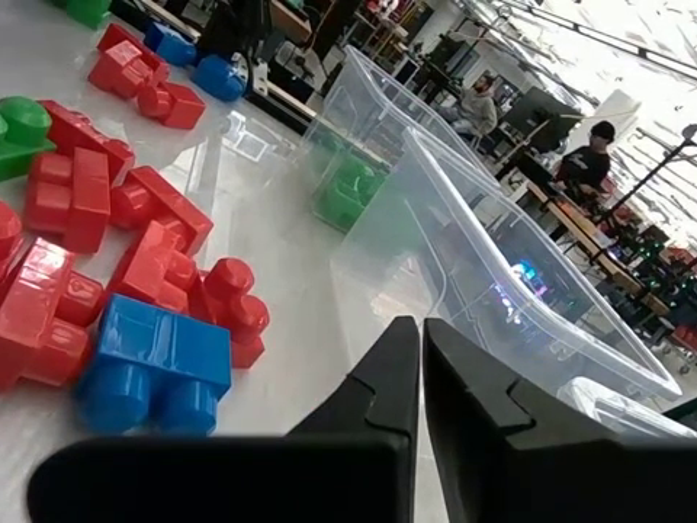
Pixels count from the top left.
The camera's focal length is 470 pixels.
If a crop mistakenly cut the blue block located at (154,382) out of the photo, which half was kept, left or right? right
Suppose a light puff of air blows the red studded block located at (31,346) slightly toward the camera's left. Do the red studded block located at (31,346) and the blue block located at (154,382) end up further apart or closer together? further apart
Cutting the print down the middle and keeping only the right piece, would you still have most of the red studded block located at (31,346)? no
